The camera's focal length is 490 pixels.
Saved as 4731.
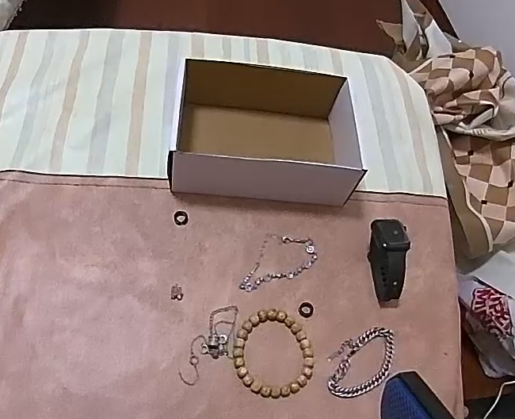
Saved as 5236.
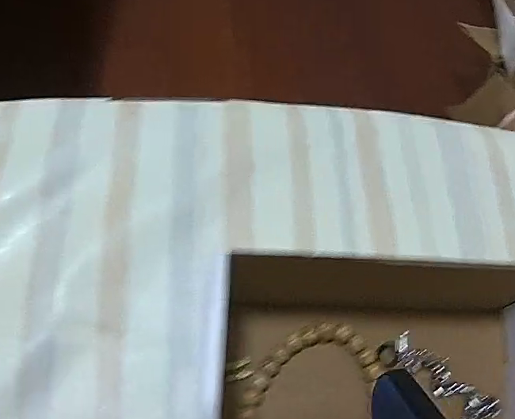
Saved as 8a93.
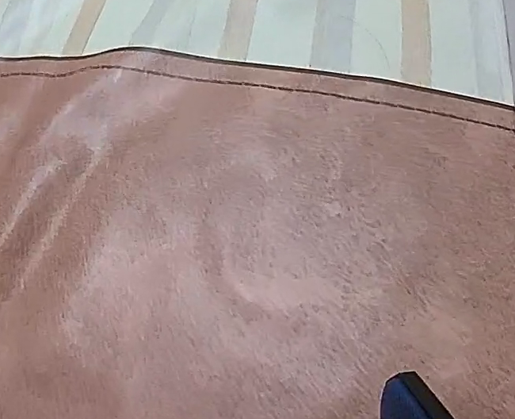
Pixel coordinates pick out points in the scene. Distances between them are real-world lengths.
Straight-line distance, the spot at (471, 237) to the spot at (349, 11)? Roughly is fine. 112 mm
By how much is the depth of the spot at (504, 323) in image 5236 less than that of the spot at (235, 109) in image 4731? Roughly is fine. 281 mm
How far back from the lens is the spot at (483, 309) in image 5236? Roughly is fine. 249 mm
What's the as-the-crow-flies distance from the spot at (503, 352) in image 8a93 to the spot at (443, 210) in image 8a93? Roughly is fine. 56 mm
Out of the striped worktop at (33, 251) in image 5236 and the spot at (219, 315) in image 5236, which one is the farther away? the striped worktop at (33, 251) in image 5236
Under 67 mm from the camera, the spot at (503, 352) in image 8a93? no
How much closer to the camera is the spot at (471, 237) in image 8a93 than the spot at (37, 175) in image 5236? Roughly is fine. 89 mm
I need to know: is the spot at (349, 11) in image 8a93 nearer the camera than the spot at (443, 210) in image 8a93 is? no
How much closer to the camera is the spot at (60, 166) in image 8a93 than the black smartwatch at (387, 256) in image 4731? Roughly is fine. 240 mm
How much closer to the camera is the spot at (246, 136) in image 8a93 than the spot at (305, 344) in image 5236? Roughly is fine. 44 mm
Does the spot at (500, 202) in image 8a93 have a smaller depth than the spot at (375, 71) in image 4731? yes
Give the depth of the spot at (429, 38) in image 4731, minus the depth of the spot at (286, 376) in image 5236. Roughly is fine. 802 mm
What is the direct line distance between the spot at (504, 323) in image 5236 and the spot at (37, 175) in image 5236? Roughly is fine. 281 mm
